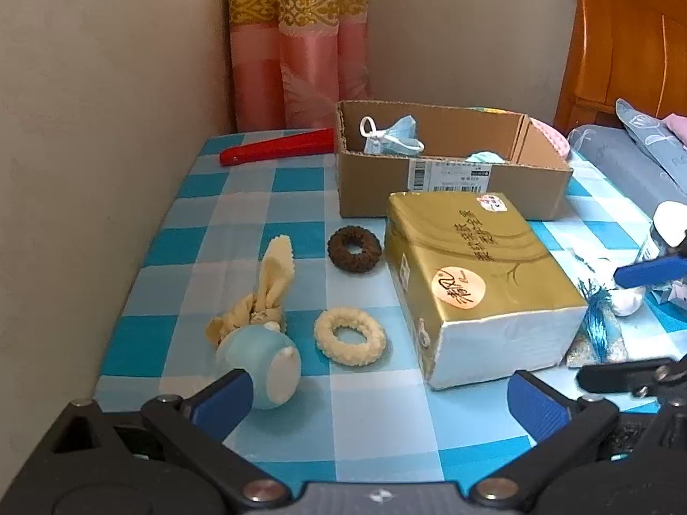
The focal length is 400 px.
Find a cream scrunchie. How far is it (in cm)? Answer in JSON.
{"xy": [350, 336], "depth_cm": 26.1}
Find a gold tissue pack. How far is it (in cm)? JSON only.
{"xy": [478, 284], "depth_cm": 21.3}
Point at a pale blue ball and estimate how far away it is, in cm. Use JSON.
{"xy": [260, 356], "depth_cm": 19.2}
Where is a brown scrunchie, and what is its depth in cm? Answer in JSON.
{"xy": [354, 248], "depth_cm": 32.9}
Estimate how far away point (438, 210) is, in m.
0.27
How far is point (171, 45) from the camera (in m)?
0.33
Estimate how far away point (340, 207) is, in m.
0.36
